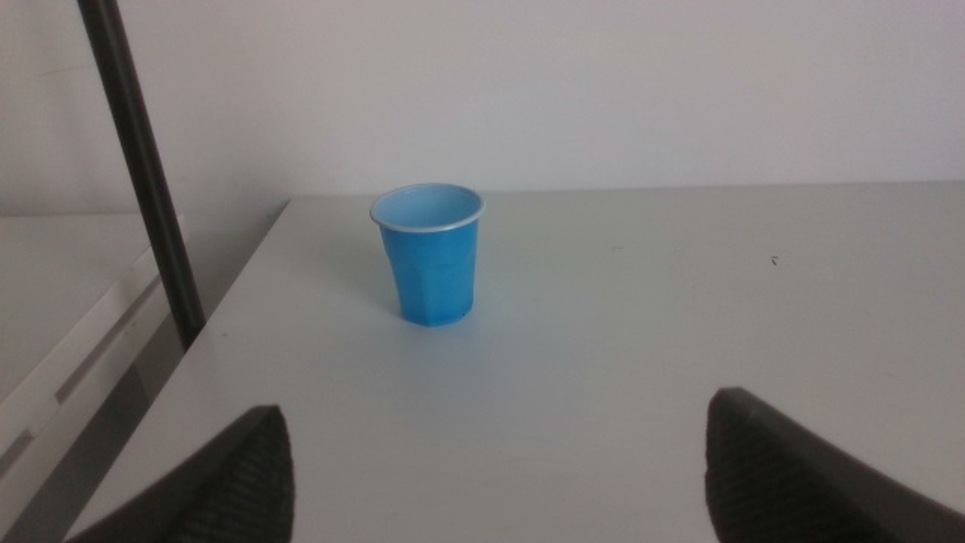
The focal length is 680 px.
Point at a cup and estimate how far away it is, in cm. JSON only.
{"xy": [430, 251], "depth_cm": 40.8}
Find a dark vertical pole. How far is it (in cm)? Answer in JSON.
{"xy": [143, 166], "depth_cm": 40.8}
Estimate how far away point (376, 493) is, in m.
0.321
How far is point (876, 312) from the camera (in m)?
0.438
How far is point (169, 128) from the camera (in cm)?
61.9
